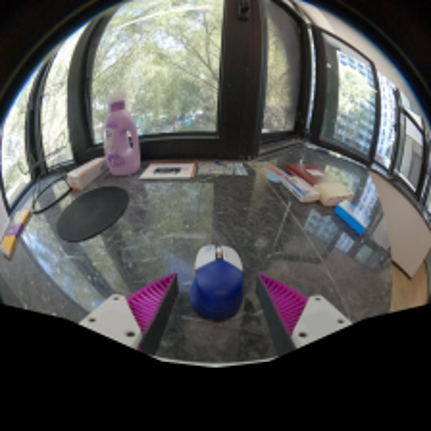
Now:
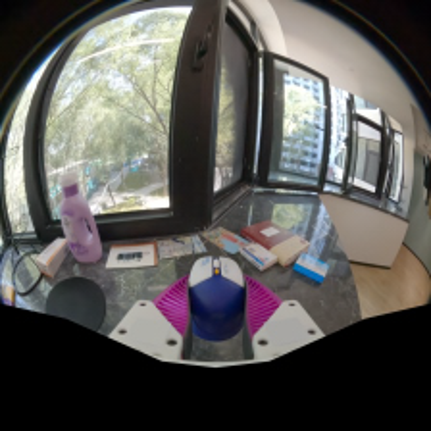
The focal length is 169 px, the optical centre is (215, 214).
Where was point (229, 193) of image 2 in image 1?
[280, 139]
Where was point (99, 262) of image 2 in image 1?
[134, 175]
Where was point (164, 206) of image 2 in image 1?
[211, 130]
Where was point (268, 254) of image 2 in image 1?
[310, 189]
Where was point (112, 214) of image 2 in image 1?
[157, 134]
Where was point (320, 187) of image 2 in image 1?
[368, 162]
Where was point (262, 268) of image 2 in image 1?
[302, 200]
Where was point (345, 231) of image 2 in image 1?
[385, 219]
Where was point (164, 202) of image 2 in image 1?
[211, 128]
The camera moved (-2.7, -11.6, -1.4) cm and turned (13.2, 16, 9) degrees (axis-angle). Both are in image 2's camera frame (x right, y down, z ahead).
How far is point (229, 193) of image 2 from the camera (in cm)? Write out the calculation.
Same point in image 1: (280, 139)
Lens distortion: too large to triangulate
Depth by eye ≈ 97.0 cm
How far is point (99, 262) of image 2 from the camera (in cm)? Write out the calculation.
Same point in image 1: (134, 175)
Lens distortion: too large to triangulate
Depth by eye ≈ 40.1 cm
